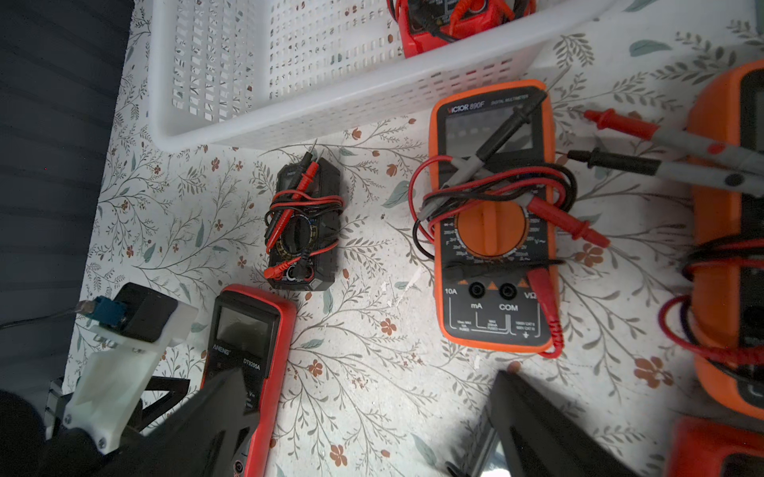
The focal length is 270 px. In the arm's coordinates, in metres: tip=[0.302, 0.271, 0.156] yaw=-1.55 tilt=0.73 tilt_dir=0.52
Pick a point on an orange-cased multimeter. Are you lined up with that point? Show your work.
Orange-cased multimeter: at (489, 310)
Where the gripper would land if it went straight down: (442, 325)
Error right in the image ≈ 0.038 m
Error up in the image ≈ 0.017 m
Image right, in the arm's axes = (cos(yaw), sin(yaw)) = (cos(-1.55), sin(-1.55)) = (0.021, -1.000)
Image up, in the arm's axes = (-sin(yaw), cos(yaw)) = (1.000, 0.021)
Move = error right · image right + error up · image up = 0.038 · (0.021, -1.000) + 0.017 · (1.000, 0.021) = (0.018, -0.038) m
Goal = tip + move = (0.302, 0.271) + (0.018, -0.038) = (0.320, 0.233) m
Length of the move = √(0.018² + (-0.038)²) = 0.042 m
Lined up (within 0.02 m)? 0.042 ≥ 0.02, so no
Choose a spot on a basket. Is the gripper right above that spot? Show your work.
Basket: at (269, 73)
Where the gripper would land if it went straight down: (442, 325)
Error right in the image ≈ -0.204 m
Error up in the image ≈ 0.280 m
Image right, in the arm's axes = (cos(yaw), sin(yaw)) = (cos(-1.55), sin(-1.55)) = (0.021, -1.000)
Image up, in the arm's axes = (-sin(yaw), cos(yaw)) = (1.000, 0.021)
Move = error right · image right + error up · image up = -0.204 · (0.021, -1.000) + 0.280 · (1.000, 0.021) = (0.276, 0.210) m
Goal = tip + move = (0.302, 0.271) + (0.276, 0.210) = (0.578, 0.481) m
Length of the move = √(0.276² + 0.210²) = 0.347 m
Lined up (within 0.02 m)? 0.347 ≥ 0.02, so no
